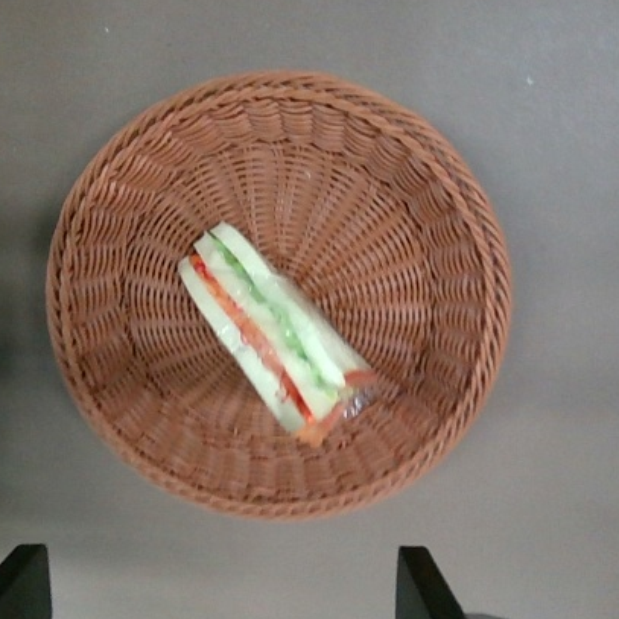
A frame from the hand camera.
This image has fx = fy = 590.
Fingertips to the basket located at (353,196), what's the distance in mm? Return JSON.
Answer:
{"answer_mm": 281}
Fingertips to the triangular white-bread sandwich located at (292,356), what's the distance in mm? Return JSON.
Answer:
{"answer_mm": 173}
